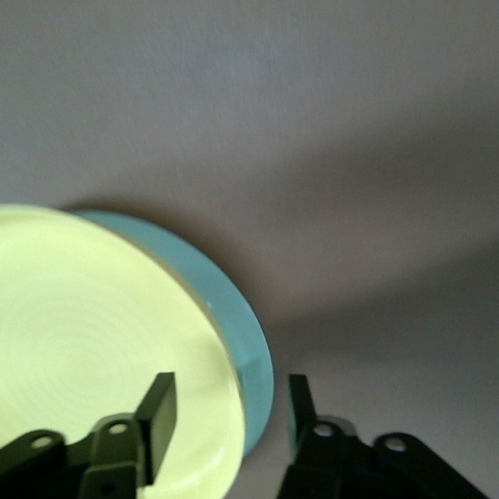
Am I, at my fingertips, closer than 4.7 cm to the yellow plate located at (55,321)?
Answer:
No
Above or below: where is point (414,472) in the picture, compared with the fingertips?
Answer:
Below
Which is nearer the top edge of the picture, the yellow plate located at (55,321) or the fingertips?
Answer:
The yellow plate located at (55,321)
